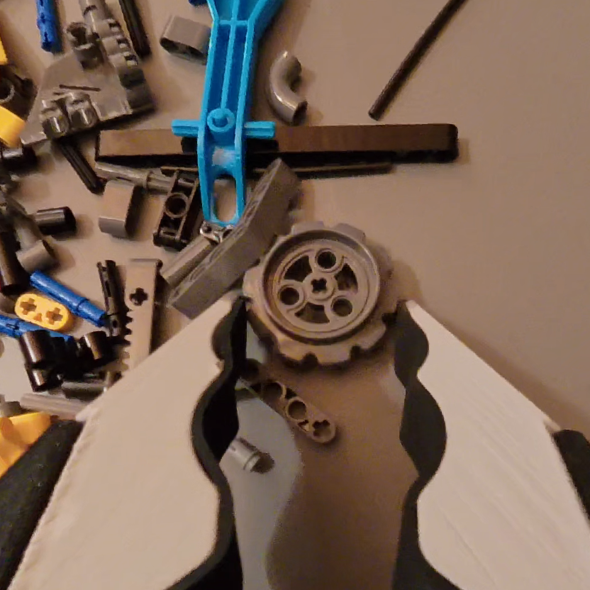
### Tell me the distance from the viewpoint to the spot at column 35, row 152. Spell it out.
eighteen centimetres

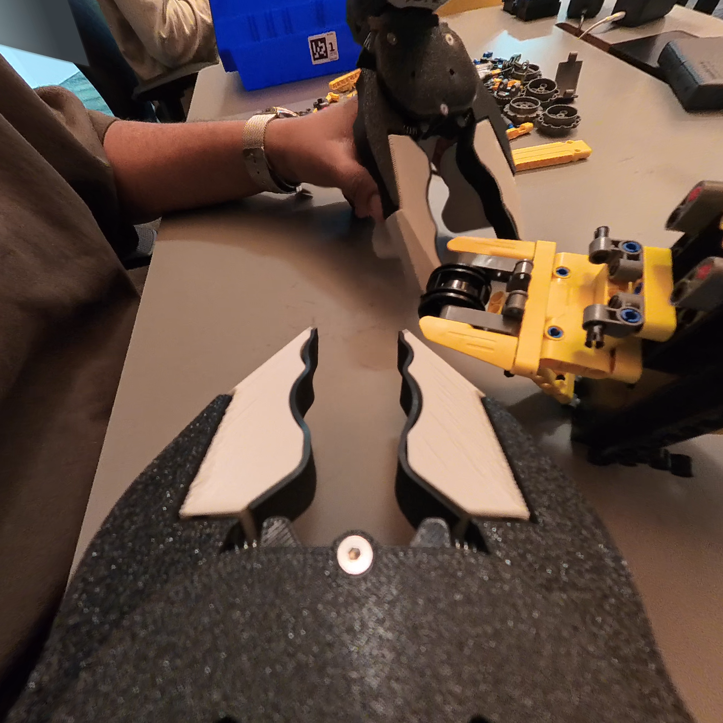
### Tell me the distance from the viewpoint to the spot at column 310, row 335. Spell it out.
thirteen centimetres

